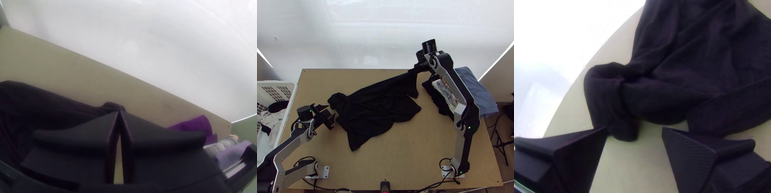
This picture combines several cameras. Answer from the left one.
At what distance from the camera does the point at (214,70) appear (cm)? Roughly 33.5 cm.
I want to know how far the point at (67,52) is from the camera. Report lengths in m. Approximately 0.327 m.
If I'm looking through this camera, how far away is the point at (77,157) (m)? Roughly 0.038 m.
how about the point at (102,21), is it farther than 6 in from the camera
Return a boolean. true
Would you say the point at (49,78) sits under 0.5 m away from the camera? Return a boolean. true
